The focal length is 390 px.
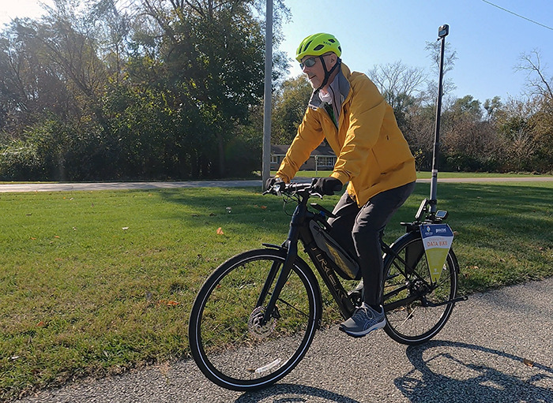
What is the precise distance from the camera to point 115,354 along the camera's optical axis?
269 cm

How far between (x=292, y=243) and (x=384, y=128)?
40.3 inches

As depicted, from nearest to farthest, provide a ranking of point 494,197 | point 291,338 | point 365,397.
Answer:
point 365,397 < point 291,338 < point 494,197

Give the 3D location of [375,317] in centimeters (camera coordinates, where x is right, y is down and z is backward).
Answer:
(68, 80, -272)

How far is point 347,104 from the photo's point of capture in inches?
104

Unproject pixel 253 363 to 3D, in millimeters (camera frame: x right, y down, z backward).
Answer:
(-155, 1085, -2625)

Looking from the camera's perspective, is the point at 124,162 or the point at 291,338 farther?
the point at 124,162

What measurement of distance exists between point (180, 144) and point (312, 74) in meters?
22.5

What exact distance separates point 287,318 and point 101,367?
51.9 inches

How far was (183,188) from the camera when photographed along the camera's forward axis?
14664mm

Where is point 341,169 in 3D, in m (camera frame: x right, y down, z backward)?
(0.39, -0.19, -2.37)

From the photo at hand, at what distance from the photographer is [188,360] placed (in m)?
2.70

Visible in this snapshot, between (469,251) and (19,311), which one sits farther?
(469,251)

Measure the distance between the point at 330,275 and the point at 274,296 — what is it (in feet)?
1.42

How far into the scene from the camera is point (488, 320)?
3467 mm

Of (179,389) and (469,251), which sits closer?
(179,389)

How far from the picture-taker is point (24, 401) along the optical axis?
2.20m

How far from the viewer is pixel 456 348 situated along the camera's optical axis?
3.02 metres

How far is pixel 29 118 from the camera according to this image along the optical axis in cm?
3981

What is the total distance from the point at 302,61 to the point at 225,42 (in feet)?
75.1

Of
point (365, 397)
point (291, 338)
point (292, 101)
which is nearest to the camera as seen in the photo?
point (365, 397)

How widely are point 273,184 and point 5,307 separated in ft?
8.49

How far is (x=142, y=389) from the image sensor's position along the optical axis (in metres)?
2.35
